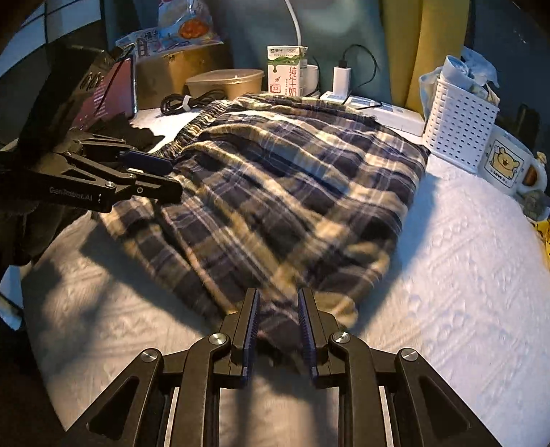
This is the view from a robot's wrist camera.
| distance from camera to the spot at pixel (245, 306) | 0.095 m |
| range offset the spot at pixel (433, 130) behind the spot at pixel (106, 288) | 0.100 m |
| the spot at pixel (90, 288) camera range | 0.134 m |
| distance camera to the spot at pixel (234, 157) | 0.183 m |
